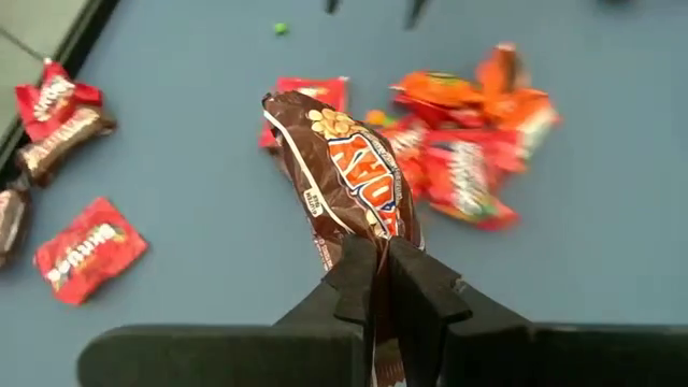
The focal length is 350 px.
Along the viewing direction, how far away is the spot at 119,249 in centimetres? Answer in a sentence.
Looking through the camera, the spot at 119,249 is about 29.6 cm away.
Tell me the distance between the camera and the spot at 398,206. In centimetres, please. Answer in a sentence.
From the viewpoint of this photo, the spot at 398,206 is 11.4 cm away.
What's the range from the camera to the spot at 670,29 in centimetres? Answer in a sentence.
Looking through the camera, the spot at 670,29 is about 33.0 cm away.
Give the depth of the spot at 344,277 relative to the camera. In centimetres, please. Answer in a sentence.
From the lens, the spot at 344,277 is about 7.6 cm away.
